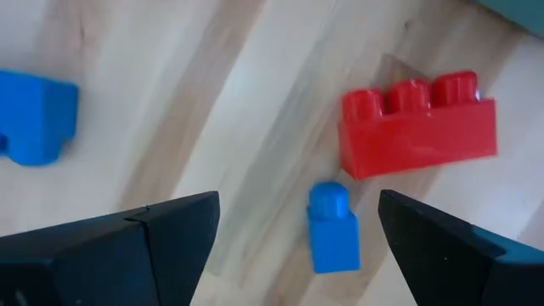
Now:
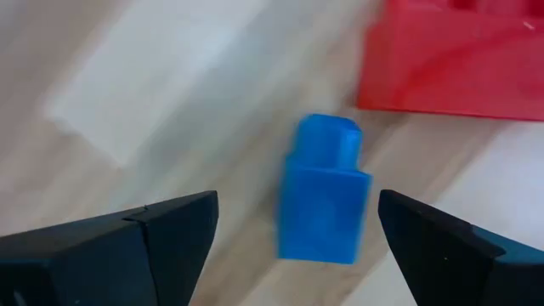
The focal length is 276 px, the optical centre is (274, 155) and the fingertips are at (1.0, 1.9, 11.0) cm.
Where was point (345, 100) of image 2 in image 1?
[334, 167]
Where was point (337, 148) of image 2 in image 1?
[334, 203]
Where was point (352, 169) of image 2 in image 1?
[346, 215]
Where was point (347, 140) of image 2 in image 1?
[339, 198]
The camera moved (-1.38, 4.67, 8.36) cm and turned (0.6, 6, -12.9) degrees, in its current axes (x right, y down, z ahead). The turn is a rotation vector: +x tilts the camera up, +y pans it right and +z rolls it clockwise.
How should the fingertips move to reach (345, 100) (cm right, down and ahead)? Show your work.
In image 1: (334, 167)
Lens distortion: small
With the camera's turn undone = (334, 167) rotated by (-0.6, -6, 12.9) degrees = (300, 179)
Shift in y = 179 - 100 = 79 px
Pixels from centre = 179 - 155 = 24 px
Depth = (focal length * move down - pixels from centre * move ahead) / shift = (276 * 4.67 - 24 * 8.36) / 79 = (1288.92 - 200.64) / 79 = 1088.28 / 79 = 13.8 cm
Right of the camera = (x - centre x) * depth / focal length = (345 - 274) * 13.8 / 276 = 3.6 cm
Down from the camera = (y - centre y) * depth / focal length = (100 - 155) * 13.8 / 276 = -2.8 cm
Offset = (right, down, depth) - fingertips = (3.6, -2.8, 13.8) - (1.0, 1.9, 11.0) = (2.6, -4.7, 2.8) cm
Between the fingers? no
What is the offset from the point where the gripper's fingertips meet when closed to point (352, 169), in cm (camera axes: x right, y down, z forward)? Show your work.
In image 1: (346, 215)
Lens distortion: small
With the camera's turn undone = (346, 215) rotated by (-0.6, -6, 12.9) degrees = (301, 228)
Shift in y = 228 - 169 = 59 px
Pixels from centre = 228 - 155 = 73 px
Depth = (focal length * move down - pixels from centre * move ahead) / shift = (276 * 4.67 - 73 * 8.36) / 59 = (1288.92 - 610.28) / 59 = 678.64 / 59 = 11.5 cm
Right of the camera = (x - centre x) * depth / focal length = (352 - 274) * 11.5 / 276 = 3.2 cm
Down from the camera = (y - centre y) * depth / focal length = (169 - 155) * 11.5 / 276 = 0.6 cm
Offset = (right, down, depth) - fingertips = (3.2, 0.6, 11.5) - (1.0, 1.9, 11.0) = (2.2, -1.3, 0.5) cm
Between the fingers? maybe
